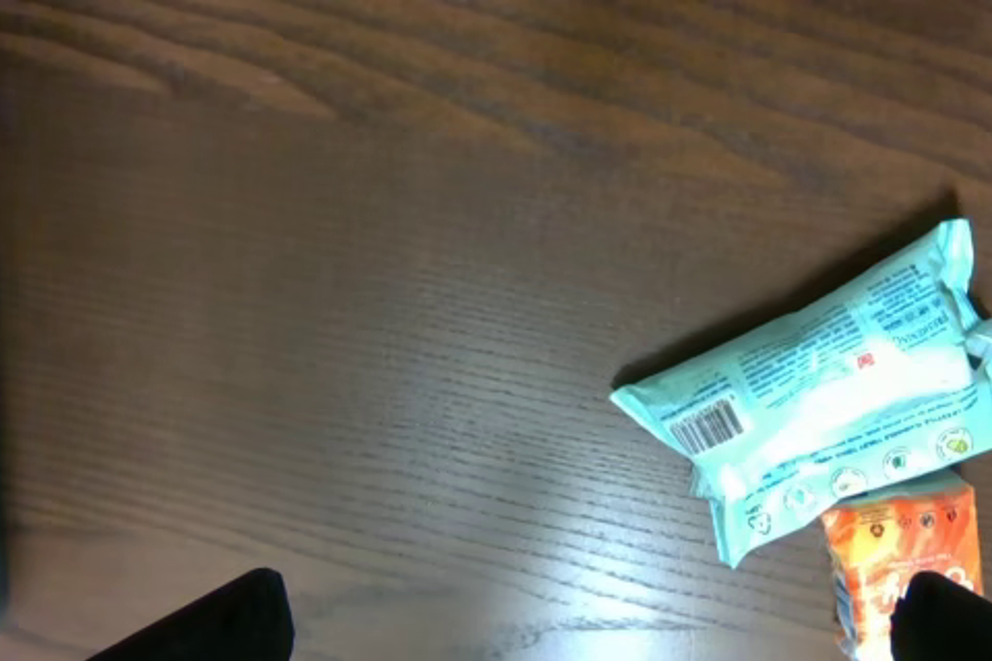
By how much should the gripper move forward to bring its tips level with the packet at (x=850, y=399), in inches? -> Around 5.2 inches to go.
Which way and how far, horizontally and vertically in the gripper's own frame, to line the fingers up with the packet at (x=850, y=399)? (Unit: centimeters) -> The gripper should go 9.1 centimeters right and 3.7 centimeters down.
